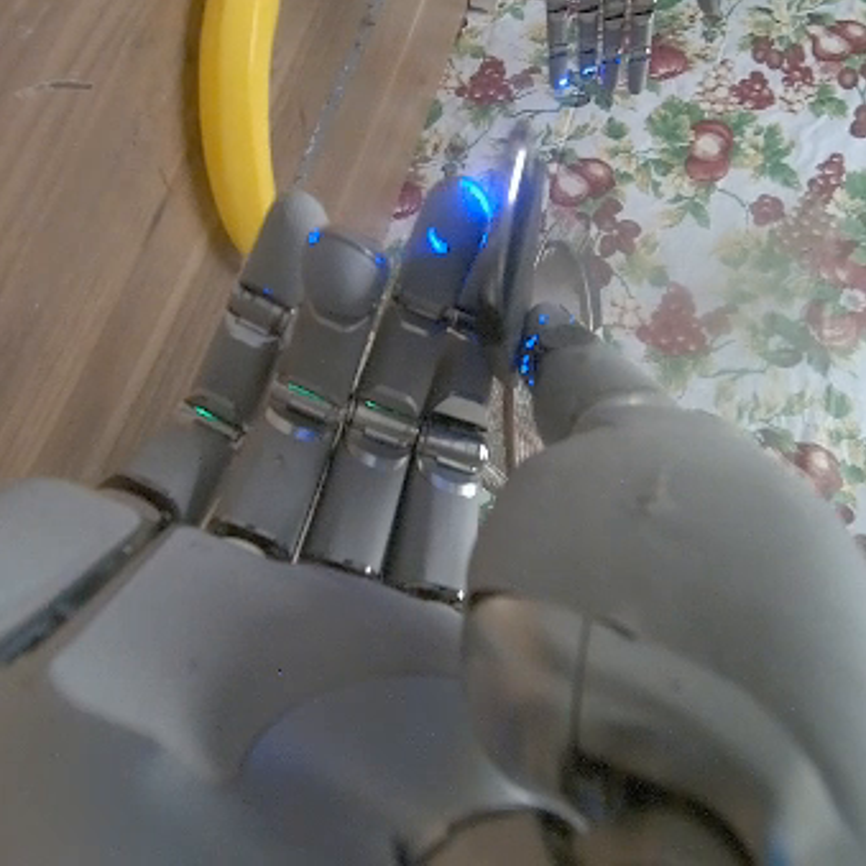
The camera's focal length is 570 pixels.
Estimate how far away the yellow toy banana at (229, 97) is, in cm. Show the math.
Real size ≈ 3.7 cm
Edge pixels: (194, 94), (270, 101)
Size in pixels = √((270 - 194)² + (101 - 94)²) = 76 px
Depth = focal length × real size / size in pixels = 570 × 3.7 / 76 = 27.8 cm
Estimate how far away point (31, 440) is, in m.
0.243
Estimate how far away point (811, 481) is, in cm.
61.8
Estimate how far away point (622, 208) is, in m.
0.723
